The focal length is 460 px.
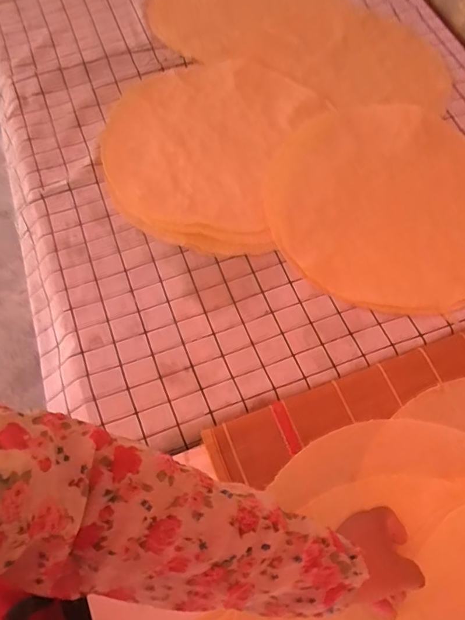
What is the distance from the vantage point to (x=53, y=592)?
0.287 metres

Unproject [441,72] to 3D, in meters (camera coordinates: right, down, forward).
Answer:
(0.364, -0.411, 0.817)

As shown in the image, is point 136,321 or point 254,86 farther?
point 254,86

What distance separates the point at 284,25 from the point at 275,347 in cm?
65.5

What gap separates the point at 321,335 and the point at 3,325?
4.283 ft

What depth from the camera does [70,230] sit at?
27.63 inches

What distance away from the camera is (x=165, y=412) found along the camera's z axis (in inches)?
21.86

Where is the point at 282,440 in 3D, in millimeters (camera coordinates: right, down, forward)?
(57, 149, 511)

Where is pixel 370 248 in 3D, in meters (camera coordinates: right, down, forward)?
(0.199, -0.088, 0.662)

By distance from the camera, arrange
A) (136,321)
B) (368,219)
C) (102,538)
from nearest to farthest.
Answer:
(102,538) → (136,321) → (368,219)

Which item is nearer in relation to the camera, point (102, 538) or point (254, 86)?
point (102, 538)

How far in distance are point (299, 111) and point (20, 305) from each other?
1193 millimetres

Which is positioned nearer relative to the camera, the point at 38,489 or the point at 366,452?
the point at 38,489

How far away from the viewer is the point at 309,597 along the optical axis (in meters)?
0.318

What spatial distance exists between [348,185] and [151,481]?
1.811 feet

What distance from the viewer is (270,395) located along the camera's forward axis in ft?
1.832

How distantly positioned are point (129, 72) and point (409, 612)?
2.921ft

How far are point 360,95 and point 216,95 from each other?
0.239m

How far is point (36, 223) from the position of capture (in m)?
0.711

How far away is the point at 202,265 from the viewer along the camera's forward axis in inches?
25.87

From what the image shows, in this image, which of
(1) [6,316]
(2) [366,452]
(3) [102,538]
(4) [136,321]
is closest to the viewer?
(3) [102,538]

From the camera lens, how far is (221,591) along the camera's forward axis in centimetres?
30.5

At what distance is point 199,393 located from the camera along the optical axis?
0.568 meters
